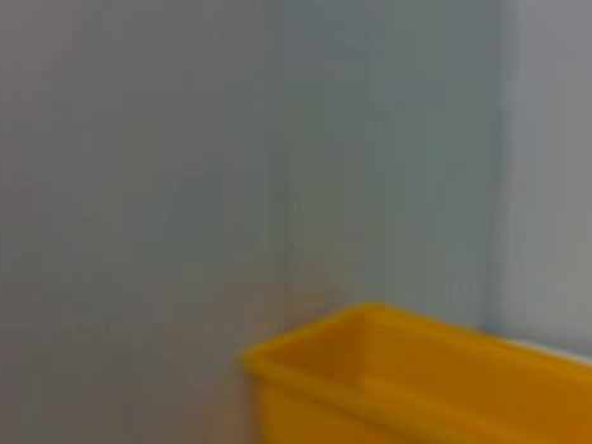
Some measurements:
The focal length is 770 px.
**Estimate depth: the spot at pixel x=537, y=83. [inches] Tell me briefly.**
Depth: 31.3 inches.

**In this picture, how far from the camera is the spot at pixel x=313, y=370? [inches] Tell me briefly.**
Depth: 21.5 inches.

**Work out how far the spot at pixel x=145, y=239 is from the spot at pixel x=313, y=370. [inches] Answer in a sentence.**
I'd say 7.4 inches.

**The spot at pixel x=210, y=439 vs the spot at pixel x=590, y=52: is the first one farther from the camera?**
no

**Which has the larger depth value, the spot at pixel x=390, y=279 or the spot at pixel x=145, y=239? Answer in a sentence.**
The spot at pixel x=390, y=279 is further.

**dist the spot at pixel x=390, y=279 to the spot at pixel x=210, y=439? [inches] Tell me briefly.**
9.9 inches

